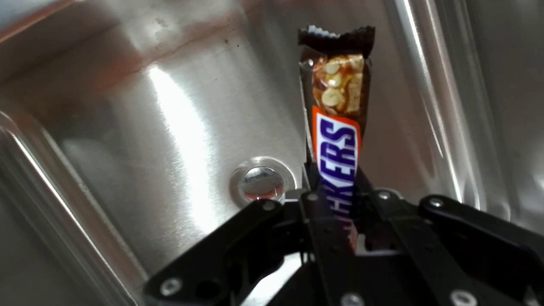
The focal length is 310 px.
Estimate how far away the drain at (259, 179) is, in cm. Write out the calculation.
Actual size ≈ 6.3 cm
Edge pixels: (230, 184), (292, 175)
Size in the image = sqrt((292 - 230)^2 + (184 - 175)^2) = 63 px
Distance from the camera = focal length * actual size / size in the image = 310 * 6.3 / 63 = 31.0 cm
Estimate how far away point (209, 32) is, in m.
0.262
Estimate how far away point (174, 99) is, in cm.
28.6
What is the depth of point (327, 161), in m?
0.148
